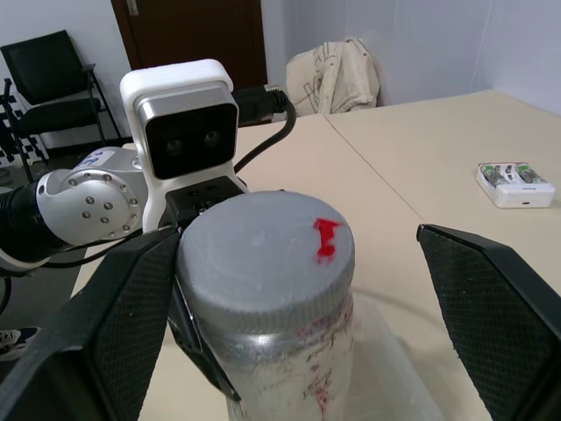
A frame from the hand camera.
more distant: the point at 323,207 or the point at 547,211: the point at 547,211
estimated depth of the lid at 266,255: 91 millimetres
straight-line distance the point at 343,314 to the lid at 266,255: 27 millimetres
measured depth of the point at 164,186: 180 millimetres
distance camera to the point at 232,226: 100 millimetres
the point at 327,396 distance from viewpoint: 109 millimetres
